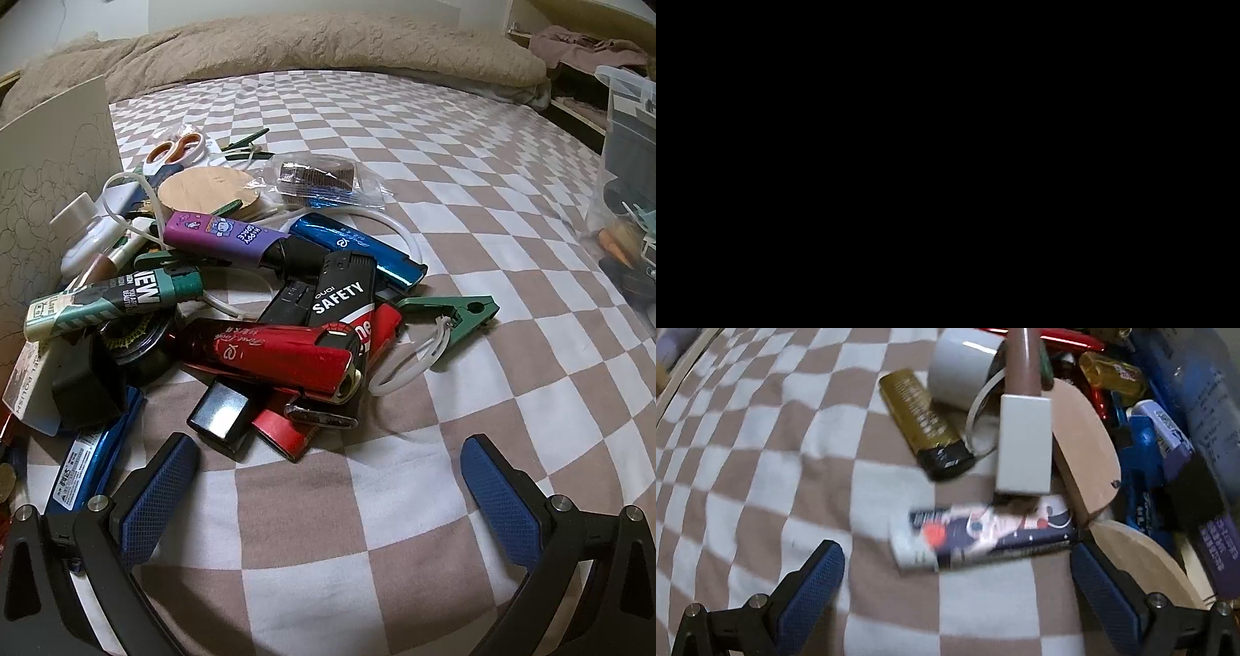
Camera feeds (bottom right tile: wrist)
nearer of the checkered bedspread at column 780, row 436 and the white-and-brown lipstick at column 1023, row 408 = The white-and-brown lipstick.
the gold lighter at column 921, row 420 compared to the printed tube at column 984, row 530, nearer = The printed tube.
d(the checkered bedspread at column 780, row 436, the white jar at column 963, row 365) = 12.3 centimetres.
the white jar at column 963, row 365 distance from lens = 12.2 centimetres.
